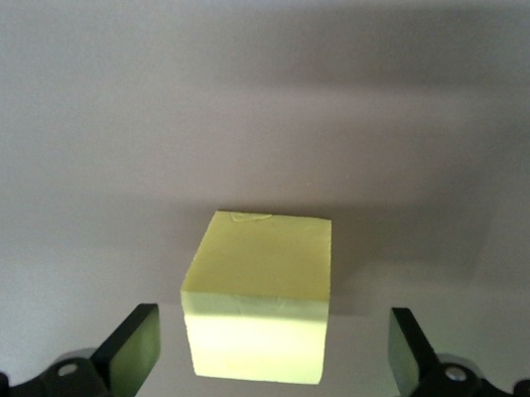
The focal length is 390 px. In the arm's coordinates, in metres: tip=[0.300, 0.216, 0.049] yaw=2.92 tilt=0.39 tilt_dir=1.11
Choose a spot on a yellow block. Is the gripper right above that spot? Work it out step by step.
Yellow block: pixel (261, 287)
Spot straight below the gripper: (274, 327)
Error right in the picture ≈ -0.005 m
Error up in the picture ≈ 0.018 m
Picture right, in the arm's axes = (cos(yaw), sin(yaw)) = (cos(2.92), sin(2.92)) = (-0.976, 0.220)
Picture up, in the arm's axes = (-sin(yaw), cos(yaw)) = (-0.220, -0.976)
Move = error right × picture right + error up × picture up = -0.005 × (-0.976, 0.220) + 0.018 × (-0.220, -0.976) = (0.001, -0.019) m
Goal = tip + move = (0.300, 0.216) + (0.001, -0.019) = (0.301, 0.197) m
Distance to move = √(0.001² + (-0.019)²) = 0.019 m
Lined up (within 0.02 m)? 0.019 < 0.02, so yes
